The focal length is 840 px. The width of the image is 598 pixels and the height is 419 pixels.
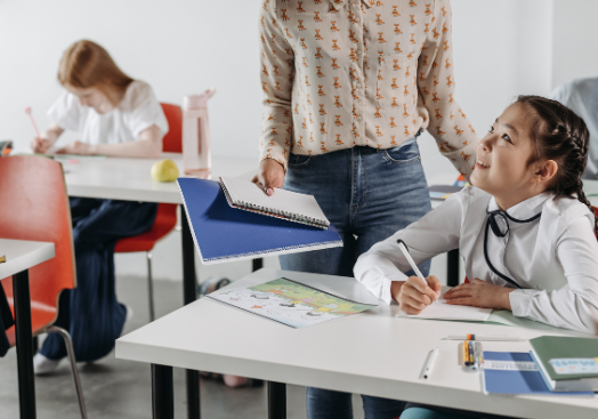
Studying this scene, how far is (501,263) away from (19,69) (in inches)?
134

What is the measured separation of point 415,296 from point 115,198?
54.8 inches

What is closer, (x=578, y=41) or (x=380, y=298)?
(x=380, y=298)

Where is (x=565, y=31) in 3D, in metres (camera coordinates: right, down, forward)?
(1.02, -0.69, 3.26)

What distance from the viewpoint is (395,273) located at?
5.13ft

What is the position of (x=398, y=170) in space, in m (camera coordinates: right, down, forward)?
(0.21, -0.08, 1.78)

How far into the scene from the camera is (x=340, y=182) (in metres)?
1.75

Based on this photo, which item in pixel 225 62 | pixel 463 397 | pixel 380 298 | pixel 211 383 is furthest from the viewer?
pixel 225 62

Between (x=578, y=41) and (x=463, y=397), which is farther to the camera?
(x=578, y=41)

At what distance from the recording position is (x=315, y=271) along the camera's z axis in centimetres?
178

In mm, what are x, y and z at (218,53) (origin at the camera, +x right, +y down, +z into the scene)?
(-382, -742, 3934)

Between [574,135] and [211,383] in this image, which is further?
[211,383]

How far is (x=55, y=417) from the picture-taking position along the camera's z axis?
264cm

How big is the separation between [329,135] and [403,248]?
335 millimetres

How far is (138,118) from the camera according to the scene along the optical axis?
3289mm

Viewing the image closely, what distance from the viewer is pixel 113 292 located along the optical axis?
309 cm

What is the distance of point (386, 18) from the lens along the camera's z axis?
1702 mm

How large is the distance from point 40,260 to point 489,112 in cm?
219

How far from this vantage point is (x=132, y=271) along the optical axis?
4.43 m

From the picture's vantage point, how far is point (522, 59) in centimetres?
344

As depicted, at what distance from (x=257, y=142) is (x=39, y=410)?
1709 mm

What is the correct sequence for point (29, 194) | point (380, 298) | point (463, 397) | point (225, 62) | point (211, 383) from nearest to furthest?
point (463, 397)
point (380, 298)
point (29, 194)
point (211, 383)
point (225, 62)

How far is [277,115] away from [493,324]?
2.15 feet
